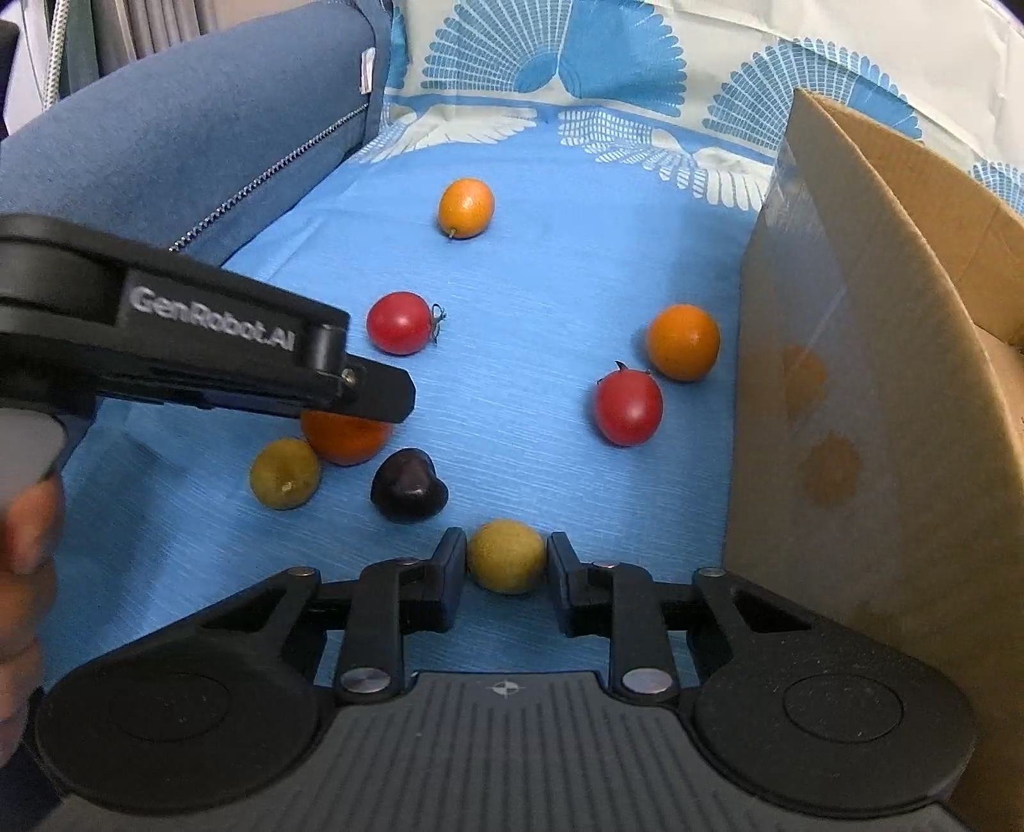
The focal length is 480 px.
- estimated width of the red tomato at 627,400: 3.0 centimeters.
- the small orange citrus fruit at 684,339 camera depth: 21.6 centimeters.
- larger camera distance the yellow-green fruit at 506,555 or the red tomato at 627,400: The red tomato.
